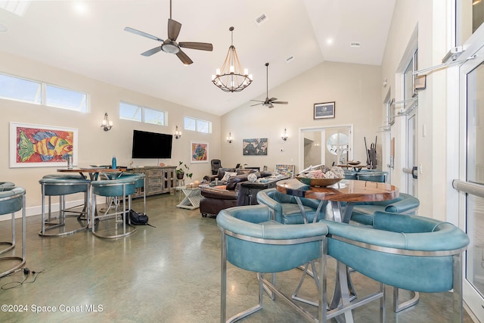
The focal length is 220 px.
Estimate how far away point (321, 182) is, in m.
1.674
